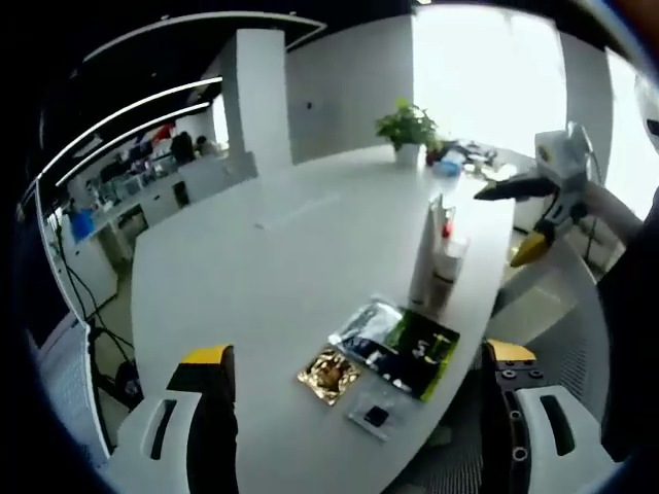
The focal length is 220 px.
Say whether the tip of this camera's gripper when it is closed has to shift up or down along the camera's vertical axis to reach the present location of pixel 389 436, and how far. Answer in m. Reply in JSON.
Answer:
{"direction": "down", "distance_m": 0.154}

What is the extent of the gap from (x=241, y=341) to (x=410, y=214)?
52.2 cm

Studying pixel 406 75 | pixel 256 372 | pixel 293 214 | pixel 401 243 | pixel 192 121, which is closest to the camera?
pixel 256 372

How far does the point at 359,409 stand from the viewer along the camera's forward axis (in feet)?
0.684

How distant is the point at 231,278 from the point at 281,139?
2727mm

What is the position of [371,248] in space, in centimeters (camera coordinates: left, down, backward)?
(-4.5, -1.0, -47.1)

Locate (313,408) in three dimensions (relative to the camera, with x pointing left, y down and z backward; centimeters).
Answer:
(4.4, 18.5, -21.1)

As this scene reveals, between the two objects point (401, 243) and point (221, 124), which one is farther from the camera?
point (221, 124)

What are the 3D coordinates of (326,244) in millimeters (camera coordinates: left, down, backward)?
(52, -20, -490)

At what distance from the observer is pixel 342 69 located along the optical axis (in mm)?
2033

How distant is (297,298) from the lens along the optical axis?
360 mm

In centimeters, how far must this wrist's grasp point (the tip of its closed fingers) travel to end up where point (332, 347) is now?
17.8

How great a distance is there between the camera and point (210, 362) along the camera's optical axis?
0.079m

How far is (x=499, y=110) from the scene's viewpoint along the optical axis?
4.768 ft

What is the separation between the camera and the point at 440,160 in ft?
3.402

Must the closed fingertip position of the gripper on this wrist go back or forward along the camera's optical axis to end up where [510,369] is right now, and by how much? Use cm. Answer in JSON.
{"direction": "back", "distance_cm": 6.0}

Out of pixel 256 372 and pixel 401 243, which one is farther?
pixel 401 243

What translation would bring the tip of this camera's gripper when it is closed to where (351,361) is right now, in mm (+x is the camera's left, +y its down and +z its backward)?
(-4, 92, -139)

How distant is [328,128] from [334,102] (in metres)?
0.391

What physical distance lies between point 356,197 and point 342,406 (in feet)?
2.048

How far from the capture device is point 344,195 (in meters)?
0.734

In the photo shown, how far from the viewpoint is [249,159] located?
106.3 cm

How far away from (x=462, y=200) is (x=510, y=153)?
1.675m

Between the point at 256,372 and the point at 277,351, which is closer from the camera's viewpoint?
the point at 256,372

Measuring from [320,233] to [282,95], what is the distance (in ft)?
8.707

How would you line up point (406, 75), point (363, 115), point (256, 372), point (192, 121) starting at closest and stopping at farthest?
point (256, 372), point (406, 75), point (363, 115), point (192, 121)

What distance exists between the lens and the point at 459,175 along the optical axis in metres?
0.950
